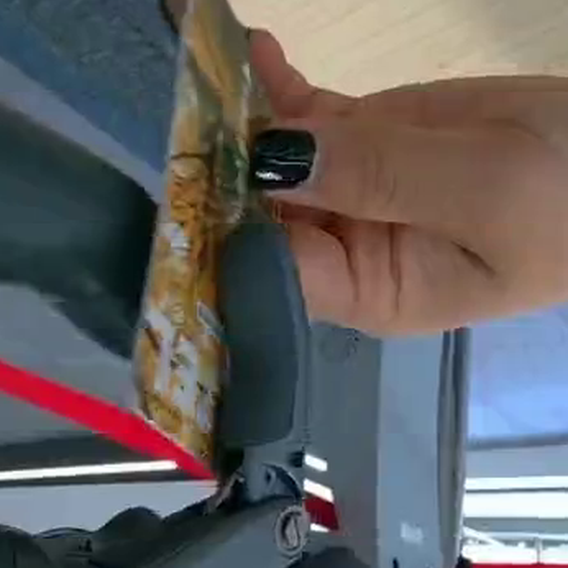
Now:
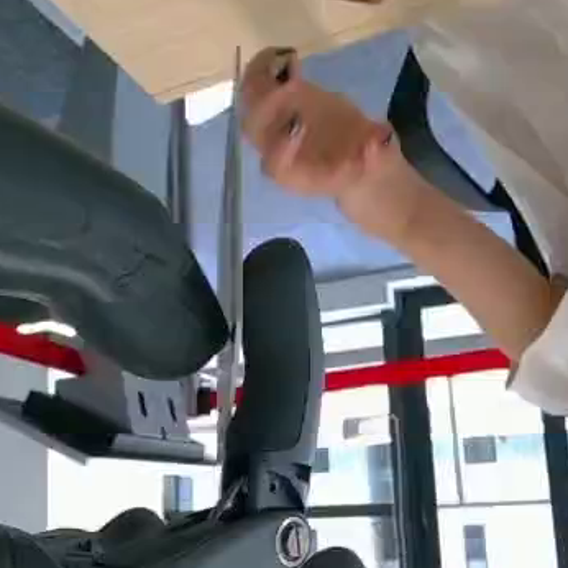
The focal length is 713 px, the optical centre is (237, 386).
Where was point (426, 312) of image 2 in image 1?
out of view
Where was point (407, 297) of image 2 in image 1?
out of view
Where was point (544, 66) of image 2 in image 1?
out of view
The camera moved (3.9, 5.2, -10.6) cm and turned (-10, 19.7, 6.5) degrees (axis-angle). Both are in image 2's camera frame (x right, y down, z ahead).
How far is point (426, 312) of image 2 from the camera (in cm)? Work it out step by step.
Same point in image 1: out of view, so can't triangulate
Estimated depth ≈ 343.7 cm
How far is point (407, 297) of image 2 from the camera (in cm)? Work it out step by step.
Same point in image 1: out of view, so can't triangulate
Estimated depth ≈ 346.8 cm
